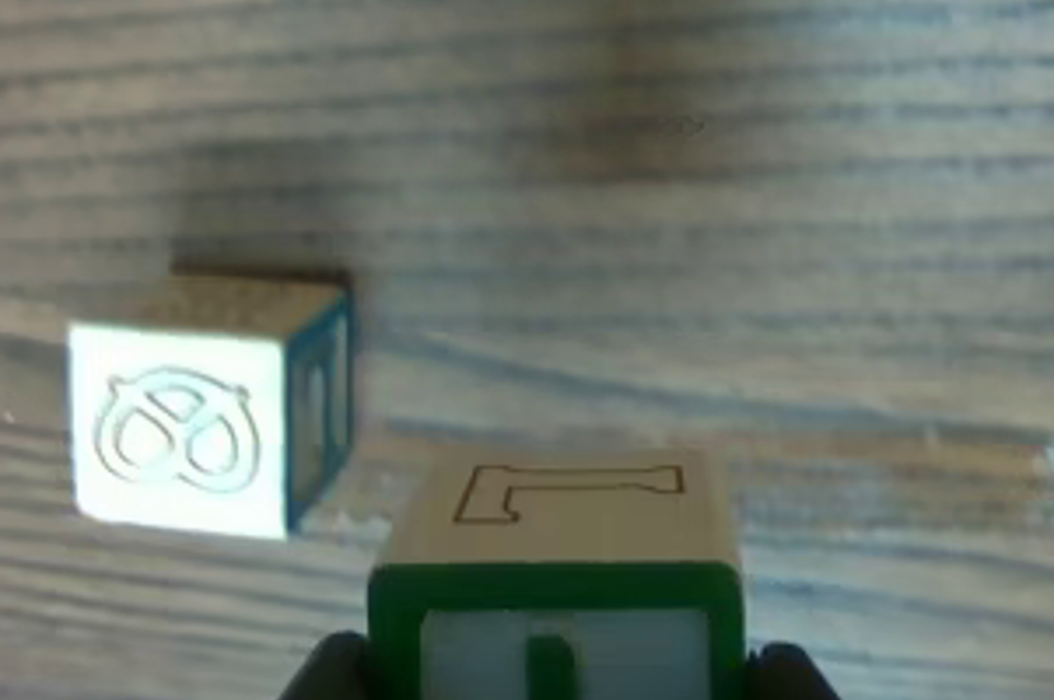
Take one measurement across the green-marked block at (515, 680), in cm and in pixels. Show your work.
Real size ≈ 2.6 cm
Opposite edges: (379, 680), (740, 680)
Size in pixels = 740 - 379 = 361 px
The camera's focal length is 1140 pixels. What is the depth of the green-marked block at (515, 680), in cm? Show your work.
Distance from the camera = focal length · real size / size in pixels = 1140 · 2.6 / 361 = 8.2 cm
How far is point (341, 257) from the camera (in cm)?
17.7
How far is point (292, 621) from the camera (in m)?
0.194
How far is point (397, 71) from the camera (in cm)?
17.0
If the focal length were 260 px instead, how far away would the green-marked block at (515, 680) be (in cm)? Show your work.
Distance from the camera = focal length · real size / size in pixels = 260 · 2.6 / 361 = 1.9 cm
